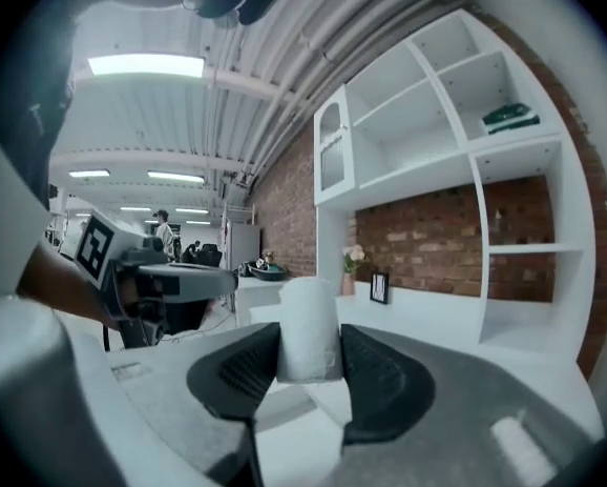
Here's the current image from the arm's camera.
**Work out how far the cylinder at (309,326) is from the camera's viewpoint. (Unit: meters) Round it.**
It's about 0.1 m away.

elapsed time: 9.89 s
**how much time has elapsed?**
9.89 s

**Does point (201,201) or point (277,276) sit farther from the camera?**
Point (201,201) is farther.

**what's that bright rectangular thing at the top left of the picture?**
a ceiling light

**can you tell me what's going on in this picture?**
a gripper with black fingers is holding a white cylindrical object in a big room with white shelves, brick walls and ceiling lights.

